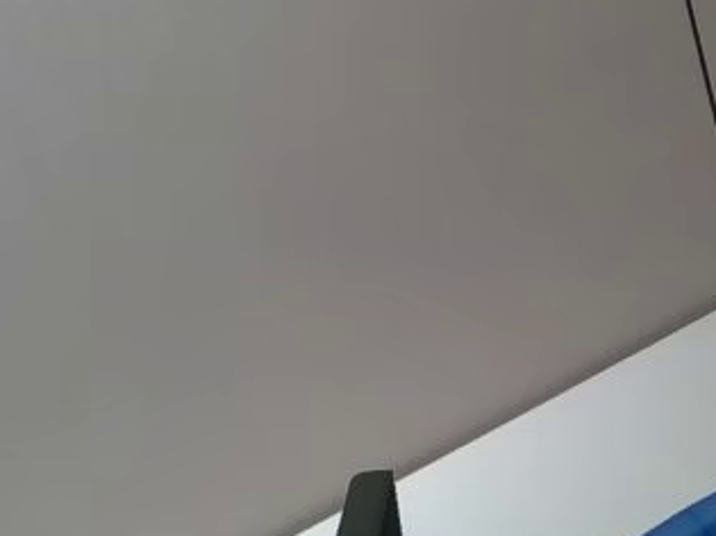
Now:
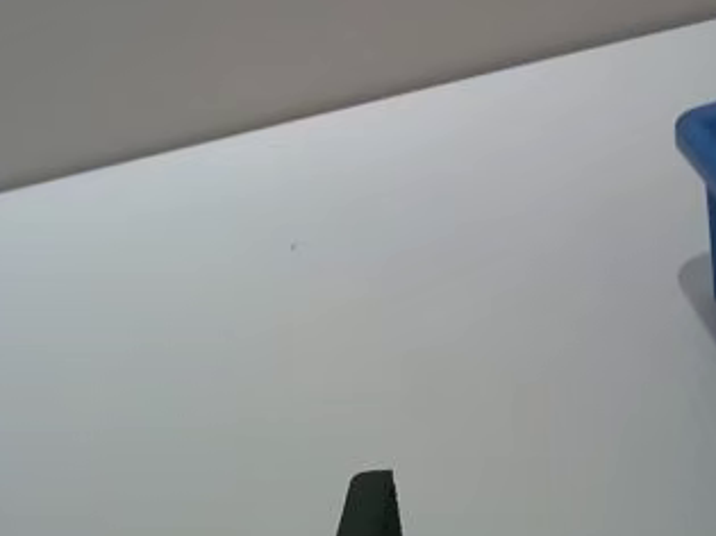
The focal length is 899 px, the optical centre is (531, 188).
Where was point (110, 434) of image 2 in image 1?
out of view
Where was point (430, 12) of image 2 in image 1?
[197, 507]
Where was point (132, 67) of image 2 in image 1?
out of view
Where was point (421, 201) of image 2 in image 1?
out of view
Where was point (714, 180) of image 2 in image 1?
out of view
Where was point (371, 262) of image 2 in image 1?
out of view
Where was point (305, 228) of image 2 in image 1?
out of view
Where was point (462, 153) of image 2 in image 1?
out of view
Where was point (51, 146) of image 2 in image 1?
out of view
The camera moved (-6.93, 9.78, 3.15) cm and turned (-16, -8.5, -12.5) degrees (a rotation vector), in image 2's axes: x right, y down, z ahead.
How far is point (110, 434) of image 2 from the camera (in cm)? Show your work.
Same point in image 1: out of view, so can't triangulate
Depth ≈ 30.7 cm
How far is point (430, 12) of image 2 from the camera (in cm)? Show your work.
Same point in image 1: (197, 507)
Lens distortion: small
Corrected for the turn = (197, 507) rotated by (16, 8.5, 12.5) degrees = (324, 180)
Shift in y = 180 − 12 = 168 px
Pixels from centre = 180 − 188 = -8 px
Depth = (focal length × move down − pixels from centre × move ahead) / shift = (899 × 9.78 − (-8) × 3.15) / 168 = (8792.22 − (-25.2)) / 168 = 8817.42 / 168 = 52.5 cm
